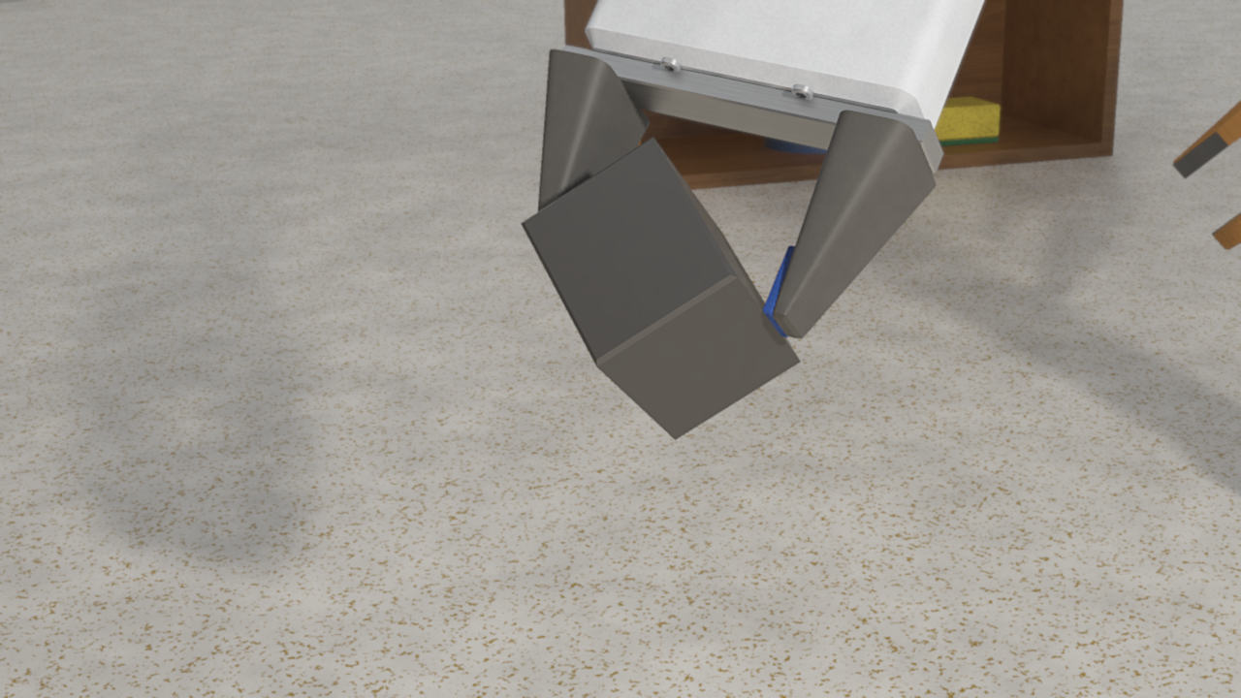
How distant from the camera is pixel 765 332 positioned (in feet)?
1.195

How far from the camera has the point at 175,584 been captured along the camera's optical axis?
744mm

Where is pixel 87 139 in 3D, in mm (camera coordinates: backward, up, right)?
(-1934, 247, -627)

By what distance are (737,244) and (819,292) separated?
3.298 feet

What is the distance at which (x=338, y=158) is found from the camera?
1781mm

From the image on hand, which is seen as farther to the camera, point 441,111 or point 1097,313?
point 441,111

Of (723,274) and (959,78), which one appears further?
(959,78)

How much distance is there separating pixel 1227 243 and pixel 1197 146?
0.102m

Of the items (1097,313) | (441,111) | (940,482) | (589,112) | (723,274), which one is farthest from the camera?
(441,111)

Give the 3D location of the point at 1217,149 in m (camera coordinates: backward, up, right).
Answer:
(-0.972, 0.118, 0.353)

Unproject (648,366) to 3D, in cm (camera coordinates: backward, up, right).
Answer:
(-35.4, -0.4, 0.6)

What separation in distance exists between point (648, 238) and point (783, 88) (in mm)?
53

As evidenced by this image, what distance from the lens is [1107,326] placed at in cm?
111.2

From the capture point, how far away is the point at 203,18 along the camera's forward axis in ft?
10.999

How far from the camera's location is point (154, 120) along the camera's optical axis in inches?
81.14

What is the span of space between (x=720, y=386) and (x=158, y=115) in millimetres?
1855

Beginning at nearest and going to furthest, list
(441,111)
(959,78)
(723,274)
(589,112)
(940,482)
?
(723,274), (589,112), (940,482), (959,78), (441,111)

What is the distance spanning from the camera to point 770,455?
0.888 m

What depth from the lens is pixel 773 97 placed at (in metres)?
0.373

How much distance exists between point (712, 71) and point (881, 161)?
5.2cm

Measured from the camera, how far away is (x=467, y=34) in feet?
9.759

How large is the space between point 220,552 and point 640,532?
0.654 ft

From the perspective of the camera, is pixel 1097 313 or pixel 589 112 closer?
pixel 589 112
